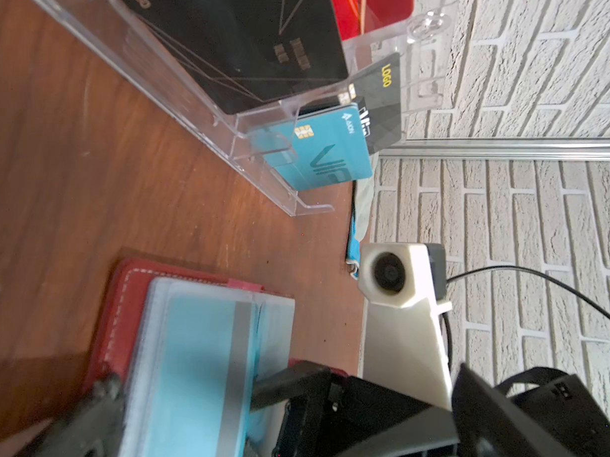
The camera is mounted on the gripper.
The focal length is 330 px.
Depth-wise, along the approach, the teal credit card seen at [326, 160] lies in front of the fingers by 12.6 centimeters.
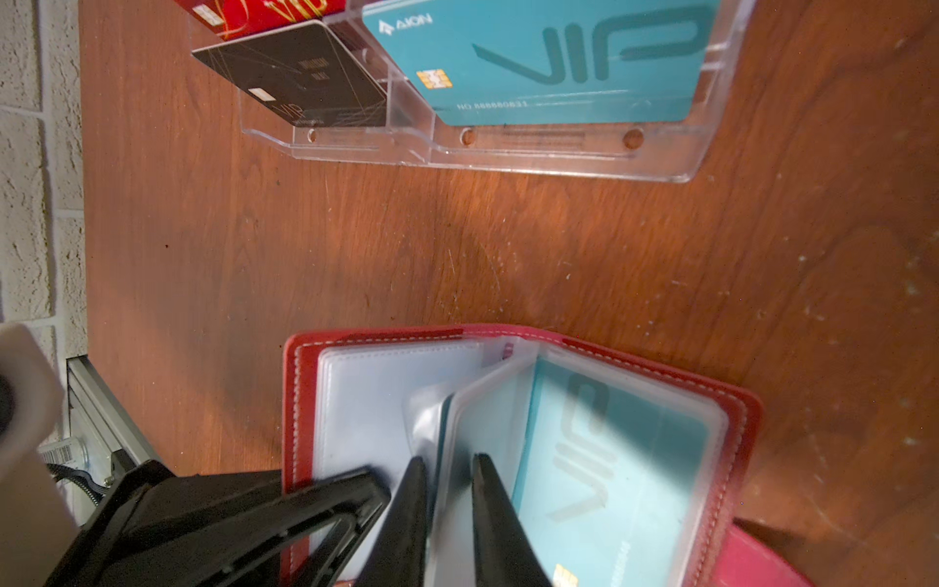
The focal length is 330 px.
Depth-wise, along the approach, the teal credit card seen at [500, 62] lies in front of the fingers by 5.2 centimeters.
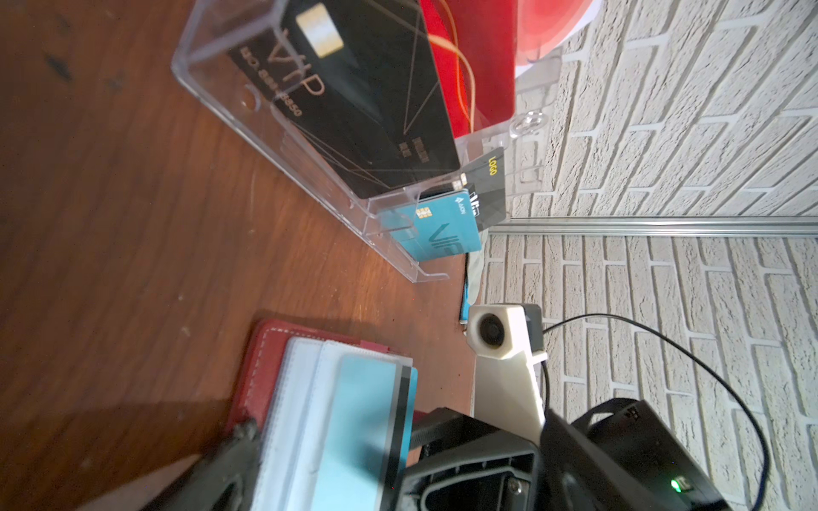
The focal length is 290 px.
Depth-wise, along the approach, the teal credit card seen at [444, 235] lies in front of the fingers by 13.0 centimeters.
